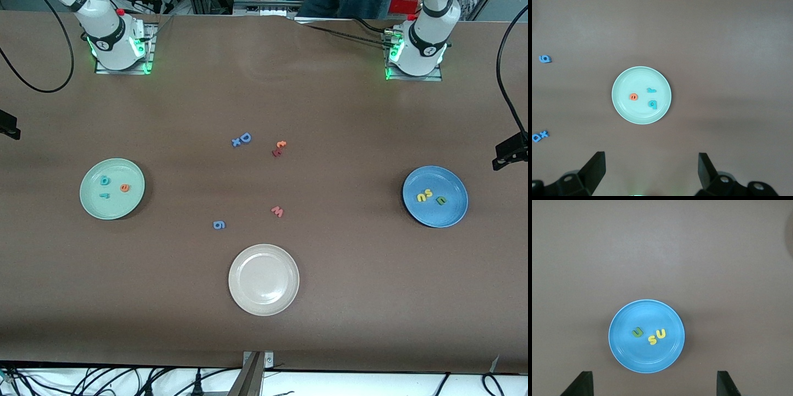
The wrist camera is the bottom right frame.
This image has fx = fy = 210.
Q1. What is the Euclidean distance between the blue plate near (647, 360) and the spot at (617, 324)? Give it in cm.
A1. roughly 12.9 cm

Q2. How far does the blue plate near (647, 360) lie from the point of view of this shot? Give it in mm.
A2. roughly 576 mm

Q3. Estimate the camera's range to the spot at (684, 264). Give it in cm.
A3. roughly 55.6 cm

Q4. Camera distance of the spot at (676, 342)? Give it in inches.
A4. roughly 22.3 in

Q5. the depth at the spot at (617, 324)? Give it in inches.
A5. roughly 21.8 in

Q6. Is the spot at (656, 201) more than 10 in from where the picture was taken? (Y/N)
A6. Y

